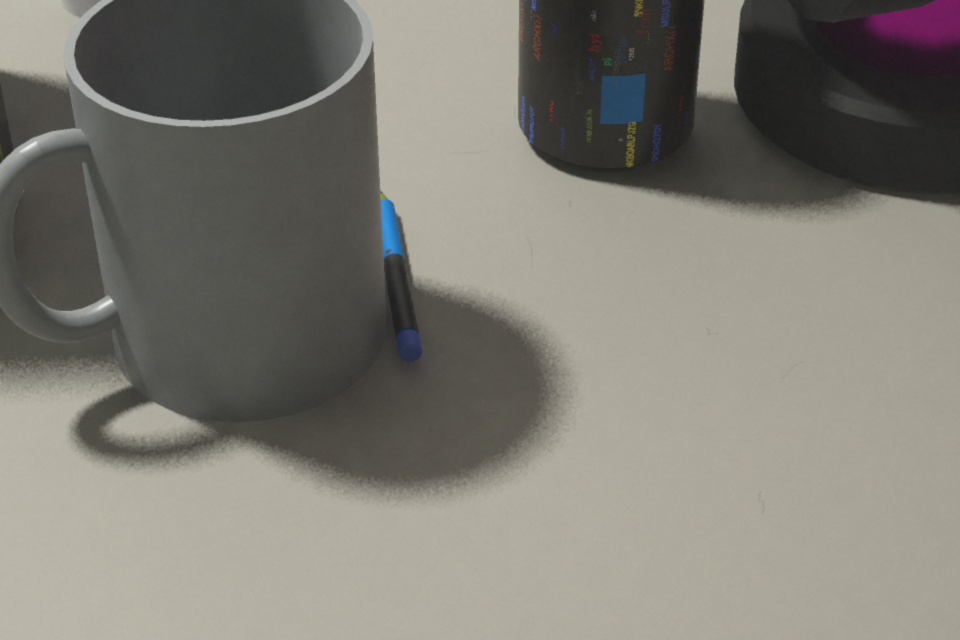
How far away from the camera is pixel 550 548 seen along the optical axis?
21.26 inches

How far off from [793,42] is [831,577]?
23.9cm

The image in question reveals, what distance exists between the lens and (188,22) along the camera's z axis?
1.925ft

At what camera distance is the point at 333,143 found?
53.3 centimetres

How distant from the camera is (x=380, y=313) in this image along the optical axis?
0.600 metres

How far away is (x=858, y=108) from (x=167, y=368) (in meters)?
0.264

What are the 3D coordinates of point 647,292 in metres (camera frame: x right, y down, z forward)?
(0.057, -0.009, 0.631)

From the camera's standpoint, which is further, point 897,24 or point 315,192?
point 897,24

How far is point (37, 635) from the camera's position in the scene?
515 mm

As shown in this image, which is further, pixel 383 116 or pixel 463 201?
pixel 383 116

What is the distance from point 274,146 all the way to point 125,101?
0.290 feet

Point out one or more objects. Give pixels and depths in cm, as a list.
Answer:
- pen (399, 286): 62.2 cm

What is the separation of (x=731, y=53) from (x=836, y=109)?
0.320 feet

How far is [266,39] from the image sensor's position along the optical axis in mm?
593

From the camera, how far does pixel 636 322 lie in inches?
24.37

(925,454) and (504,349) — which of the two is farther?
(504,349)

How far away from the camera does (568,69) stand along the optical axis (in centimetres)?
65.6

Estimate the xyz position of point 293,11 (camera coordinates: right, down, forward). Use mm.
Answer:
(-59, -98, 583)
